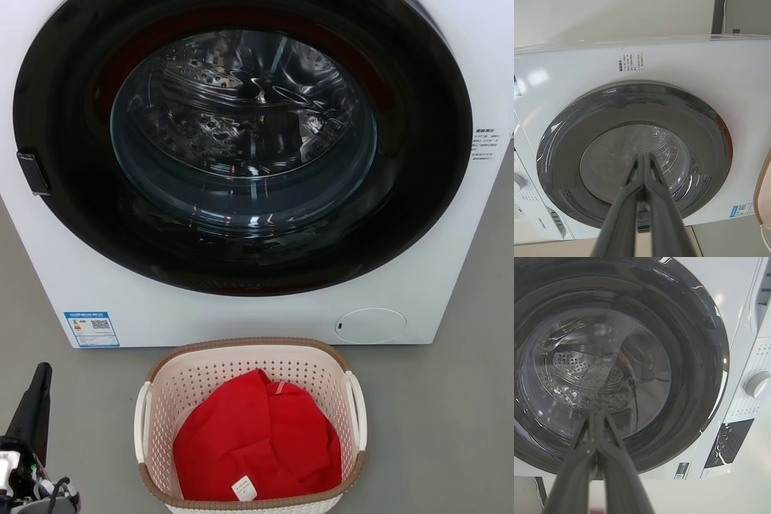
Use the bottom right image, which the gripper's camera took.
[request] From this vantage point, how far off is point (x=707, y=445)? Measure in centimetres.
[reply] 61.6 cm
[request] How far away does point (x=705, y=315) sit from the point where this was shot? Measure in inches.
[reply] 16.1 in
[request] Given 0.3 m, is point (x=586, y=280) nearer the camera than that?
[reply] no
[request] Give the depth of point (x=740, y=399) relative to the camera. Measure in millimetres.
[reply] 559 mm
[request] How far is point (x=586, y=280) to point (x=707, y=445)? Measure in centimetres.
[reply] 49.5 cm
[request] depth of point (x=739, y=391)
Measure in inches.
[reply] 21.5 in
